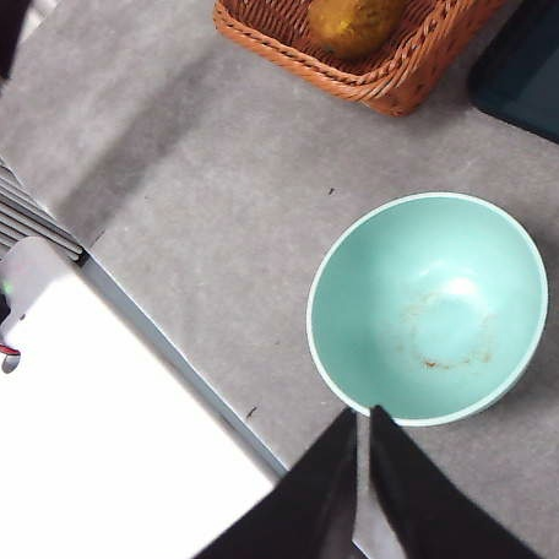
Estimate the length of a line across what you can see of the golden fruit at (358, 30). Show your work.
Actual size ≈ 6.0 cm
Edge pixels: (309, 30), (394, 30)
Apparent size = 394 − 309 = 85 px
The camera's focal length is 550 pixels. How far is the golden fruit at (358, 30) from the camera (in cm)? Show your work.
Depth = focal length × actual size ÷ apparent size = 550 × 6.0 ÷ 85 = 38.8 cm
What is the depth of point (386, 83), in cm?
32.2
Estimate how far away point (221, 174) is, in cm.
43.1
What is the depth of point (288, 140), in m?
0.418
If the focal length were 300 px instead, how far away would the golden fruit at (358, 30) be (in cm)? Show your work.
Depth = focal length × actual size ÷ apparent size = 300 × 6.0 ÷ 85 = 21.2 cm
